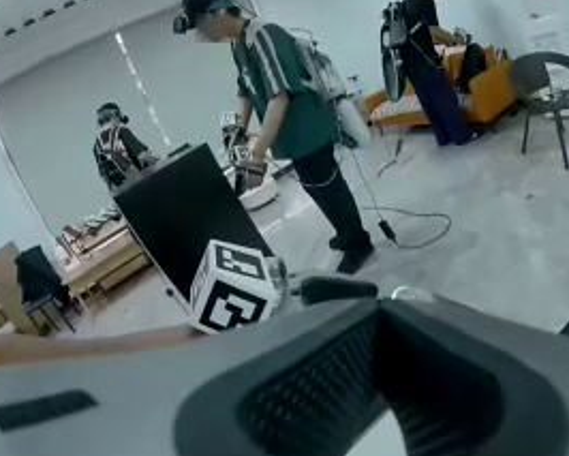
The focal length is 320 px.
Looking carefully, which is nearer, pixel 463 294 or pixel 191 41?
pixel 463 294

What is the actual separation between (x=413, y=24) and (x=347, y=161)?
1685 mm

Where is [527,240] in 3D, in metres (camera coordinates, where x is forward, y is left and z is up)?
(1.283, -1.125, -0.121)

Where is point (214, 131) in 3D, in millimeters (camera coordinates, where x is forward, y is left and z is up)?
(4035, 901, 1161)

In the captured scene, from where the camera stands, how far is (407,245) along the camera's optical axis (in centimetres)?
179.4

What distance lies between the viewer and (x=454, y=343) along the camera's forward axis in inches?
2.84

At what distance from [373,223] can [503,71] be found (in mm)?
1738

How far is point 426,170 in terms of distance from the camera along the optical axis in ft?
7.805

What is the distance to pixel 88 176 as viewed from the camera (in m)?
3.740

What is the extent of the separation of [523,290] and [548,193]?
69.3 cm

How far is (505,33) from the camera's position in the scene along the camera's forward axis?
200.3 cm

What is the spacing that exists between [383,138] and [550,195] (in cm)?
233.4

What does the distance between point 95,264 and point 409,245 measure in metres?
2.981

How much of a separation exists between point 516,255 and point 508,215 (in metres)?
0.324

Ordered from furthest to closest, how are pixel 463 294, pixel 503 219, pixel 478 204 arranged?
pixel 478 204, pixel 503 219, pixel 463 294

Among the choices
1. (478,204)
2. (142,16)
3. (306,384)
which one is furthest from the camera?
(142,16)

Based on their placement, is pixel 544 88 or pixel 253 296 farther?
pixel 544 88

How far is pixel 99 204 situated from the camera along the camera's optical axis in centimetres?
385.6

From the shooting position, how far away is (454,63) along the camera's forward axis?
249.0cm

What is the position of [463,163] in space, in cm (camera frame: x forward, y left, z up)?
(213.9, -131.9, 44.0)

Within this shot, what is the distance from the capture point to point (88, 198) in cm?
380.3

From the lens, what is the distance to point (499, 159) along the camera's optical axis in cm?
191.4

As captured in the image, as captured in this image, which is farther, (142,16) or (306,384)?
(142,16)
